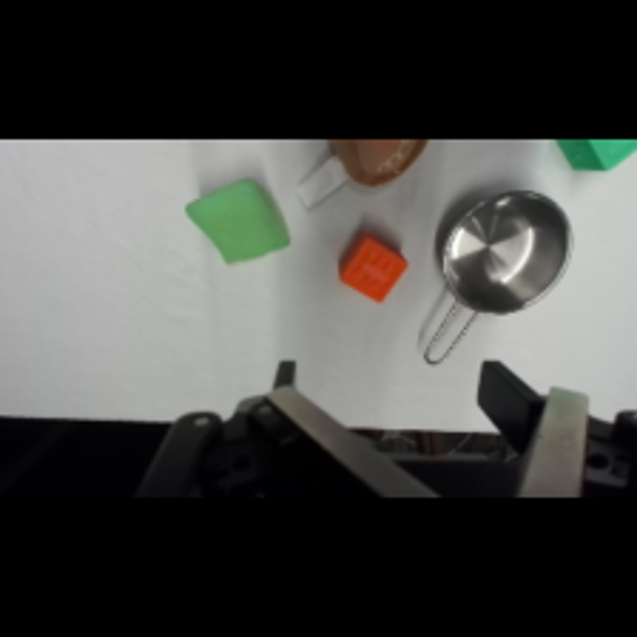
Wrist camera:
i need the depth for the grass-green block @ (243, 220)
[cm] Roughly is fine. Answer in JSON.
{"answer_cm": 37}
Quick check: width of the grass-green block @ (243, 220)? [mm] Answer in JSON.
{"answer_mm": 82}
